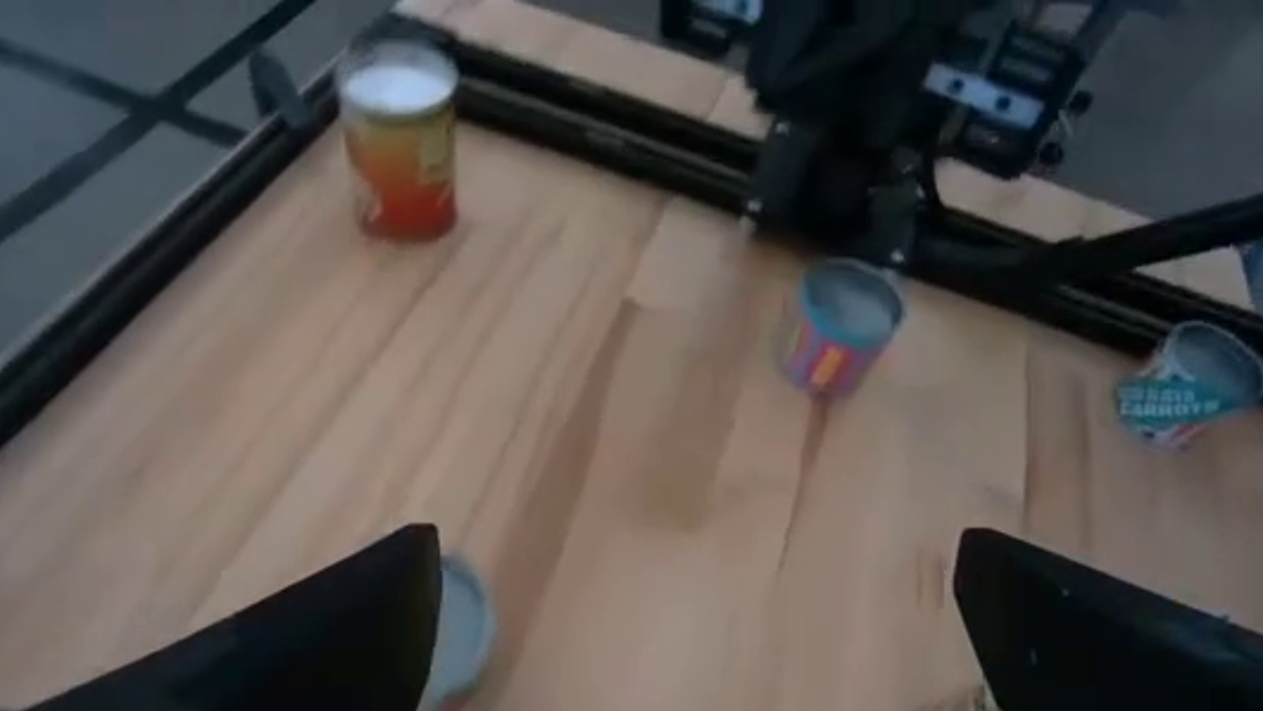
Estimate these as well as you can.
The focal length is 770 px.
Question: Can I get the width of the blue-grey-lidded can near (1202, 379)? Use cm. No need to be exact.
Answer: 6

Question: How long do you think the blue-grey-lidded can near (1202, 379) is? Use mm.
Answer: 88

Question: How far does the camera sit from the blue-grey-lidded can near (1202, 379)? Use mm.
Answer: 493

